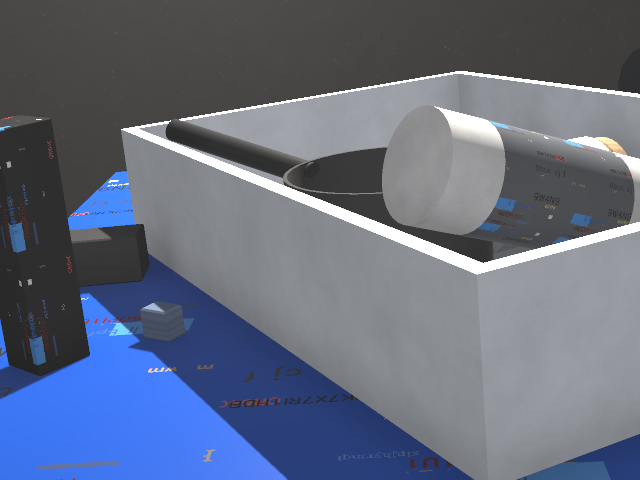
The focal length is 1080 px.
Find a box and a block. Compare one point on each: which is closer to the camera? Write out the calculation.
Box: at (36, 253), depth ≈ 76.1 cm
Block: at (110, 254), depth ≈ 96.4 cm
Comparison: 76.1 < 96.4
Closer to the camera: box
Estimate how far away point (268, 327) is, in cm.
80.7
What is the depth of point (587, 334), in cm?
57.6
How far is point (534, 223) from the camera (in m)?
0.682
